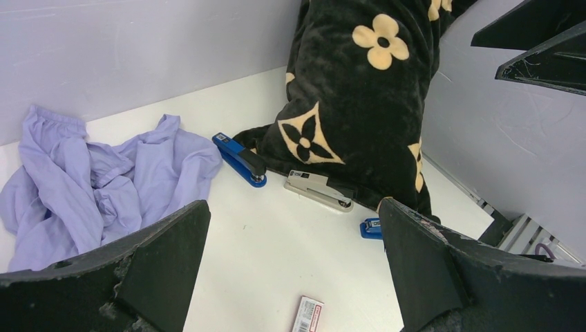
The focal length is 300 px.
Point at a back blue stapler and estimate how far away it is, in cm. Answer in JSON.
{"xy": [240, 158], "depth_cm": 60.2}
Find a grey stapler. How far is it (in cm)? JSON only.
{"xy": [320, 188], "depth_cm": 61.1}
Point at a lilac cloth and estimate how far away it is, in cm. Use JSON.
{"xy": [88, 191], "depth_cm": 46.6}
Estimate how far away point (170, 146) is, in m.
0.593
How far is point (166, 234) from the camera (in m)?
0.100
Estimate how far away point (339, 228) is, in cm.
60.6
